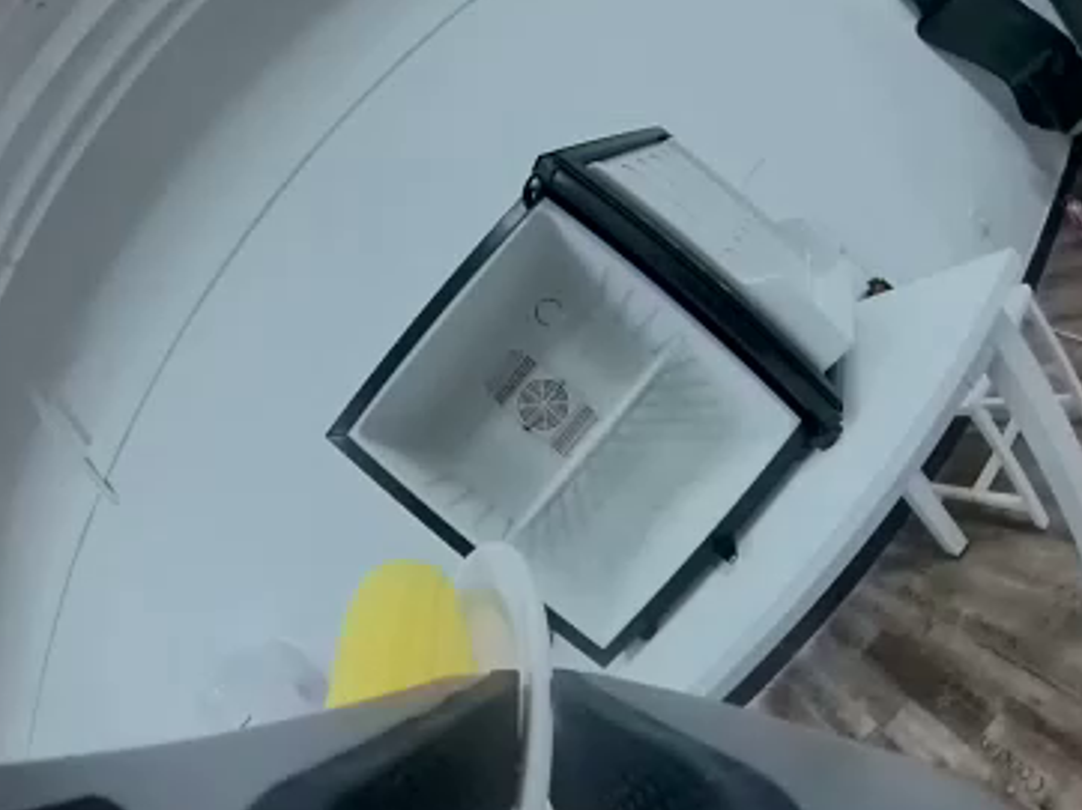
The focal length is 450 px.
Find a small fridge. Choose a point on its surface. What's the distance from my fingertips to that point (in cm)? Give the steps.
Where the fingertips would meet: at (511, 658), depth ≈ 10.7 cm
Small fridge: at (614, 384), depth ≈ 72.4 cm
Forward = object depth - fingertip depth = 72.4 - 10.7 = 61.7 cm
Right of the fingertips ≈ 12.9 cm
Down from the fingertips ≈ -15.5 cm
Distance = √(forward² + right² + down²) = √(61.7² + 12.9² + (-15.5)²) = 64.9 cm
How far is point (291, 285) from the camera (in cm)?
122.3
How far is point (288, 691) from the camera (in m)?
1.17
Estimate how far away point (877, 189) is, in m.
1.07
